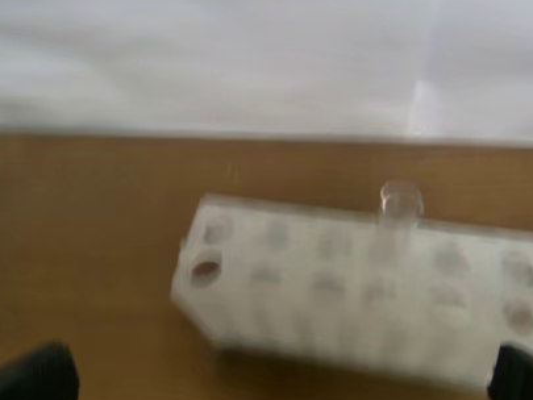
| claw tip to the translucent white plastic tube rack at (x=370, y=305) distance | 114 millimeters. |
